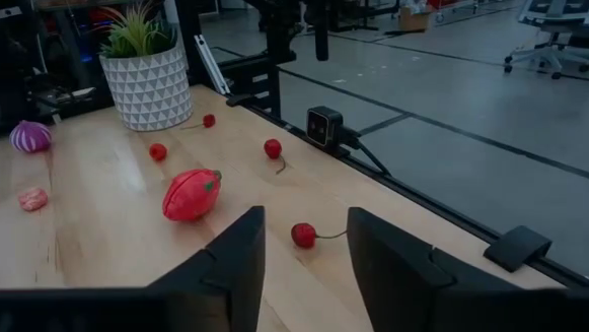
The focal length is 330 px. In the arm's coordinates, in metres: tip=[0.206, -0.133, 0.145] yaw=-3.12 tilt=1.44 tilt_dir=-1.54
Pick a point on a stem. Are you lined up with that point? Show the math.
Stem: at (330, 237)
Going straight down, the gripper lands: below the image
Offset right in the image ~ 0.034 m
Offset up in the image ~ 0.168 m
Image right, in the arm's axes = (cos(yaw), sin(yaw)) = (cos(-3.12), sin(-3.12)) = (-1.000, -0.022)
Image up, in the arm's axes = (-sin(yaw), cos(yaw)) = (0.022, -1.000)
Move = offset right * image right + offset up * image up = 0.034 * (-1.000, -0.022) + 0.168 * (0.022, -1.000) = (-0.030, -0.169) m
New position = tip + move = (0.206, -0.133) + (-0.030, -0.169) = (0.176, -0.302) m
Length of the move = sqrt((-0.030)**2 + (-0.169)**2) = 0.172 m
Lined up (within 0.02 m)? 0.172 >= 0.02, so no
